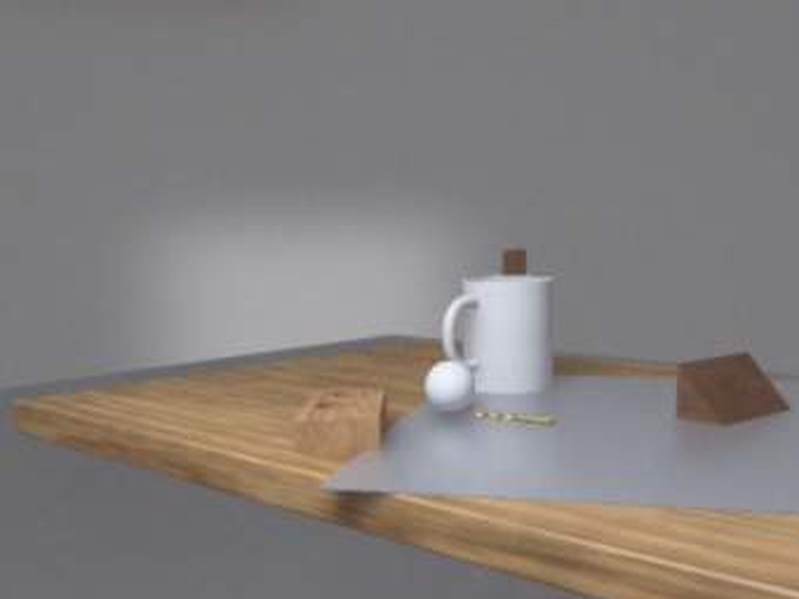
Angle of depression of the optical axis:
5°
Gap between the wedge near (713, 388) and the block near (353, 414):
22.0 cm
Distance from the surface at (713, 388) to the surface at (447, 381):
20.0 cm
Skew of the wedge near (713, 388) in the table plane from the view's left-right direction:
39°
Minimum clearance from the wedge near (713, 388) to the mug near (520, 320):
15.1 cm
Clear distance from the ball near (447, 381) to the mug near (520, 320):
4.9 cm
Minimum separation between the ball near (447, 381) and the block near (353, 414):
3.6 cm
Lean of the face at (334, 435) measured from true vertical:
0°
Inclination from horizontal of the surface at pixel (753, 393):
45°
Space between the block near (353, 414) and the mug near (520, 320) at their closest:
10.4 cm
